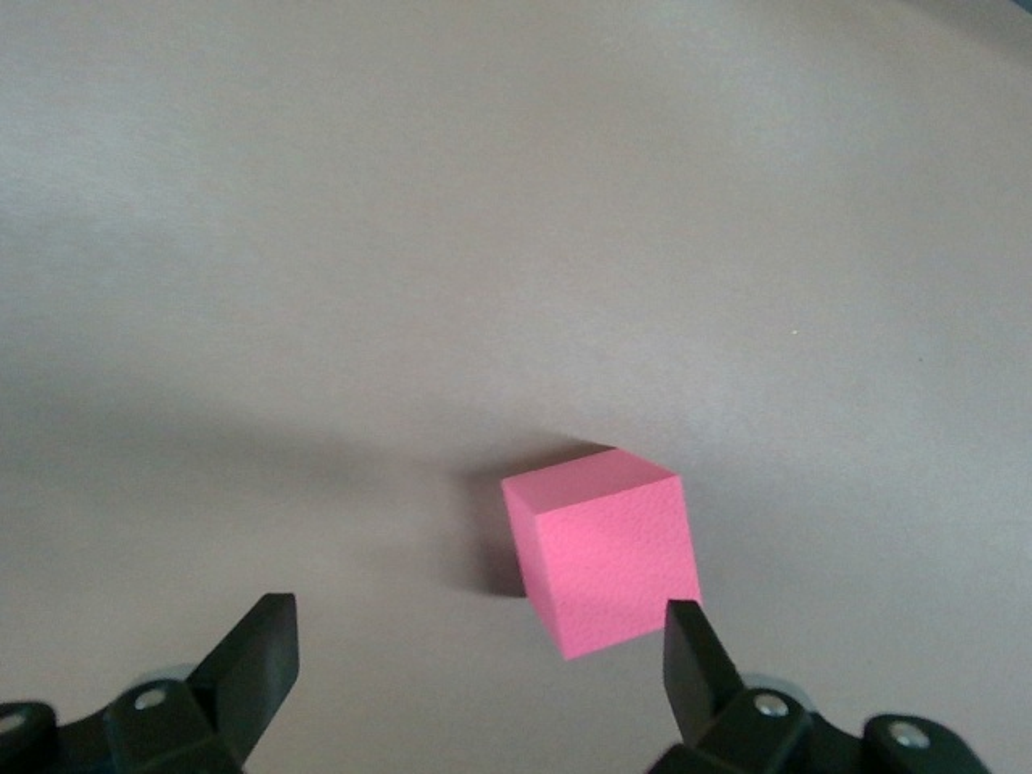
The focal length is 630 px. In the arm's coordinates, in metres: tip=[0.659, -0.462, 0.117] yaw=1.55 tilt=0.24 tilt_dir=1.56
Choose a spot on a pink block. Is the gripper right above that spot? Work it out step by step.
Pink block: pixel (600, 520)
Going straight down, the gripper lands at: (435, 512)
Gap right in the picture ≈ 0.056 m
Gap up in the picture ≈ 0.008 m
Picture right, in the arm's axes = (cos(yaw), sin(yaw)) = (cos(1.55), sin(1.55)) = (0.021, 1.000)
Picture up, in the arm's axes = (-sin(yaw), cos(yaw)) = (-1.000, 0.021)
Move = gap right × picture right + gap up × picture up = 0.056 × (0.021, 1.000) + 0.008 × (-1.000, 0.021) = (-0.007, 0.056) m
New position = tip + move = (0.659, -0.462) + (-0.007, 0.056) = (0.652, -0.406) m
Distance to move = √((-0.007)² + 0.056²) = 0.056 m
Lined up (within 0.02 m)? 0.056 ≥ 0.02, so no
